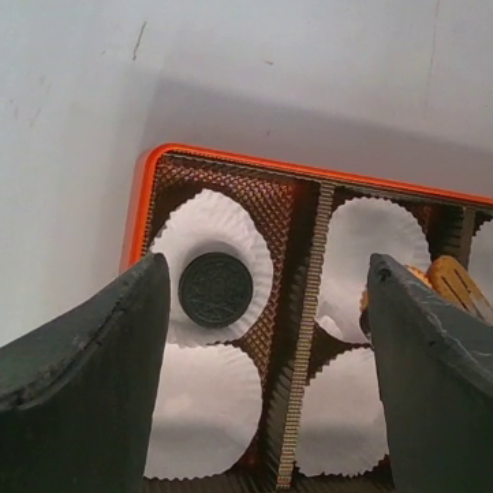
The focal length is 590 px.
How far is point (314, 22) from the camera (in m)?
0.394
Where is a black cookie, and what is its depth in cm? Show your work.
Pixel: (217, 288)
Opposite edges: (215, 253), (215, 328)
Size in the image = 328 - 253 = 75 px
Actual size ≈ 4.6 cm
Distance = focal length * actual size / size in the image = 590 * 4.6 / 75 = 36.2 cm
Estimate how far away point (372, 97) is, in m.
0.410
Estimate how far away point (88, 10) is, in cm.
34.6
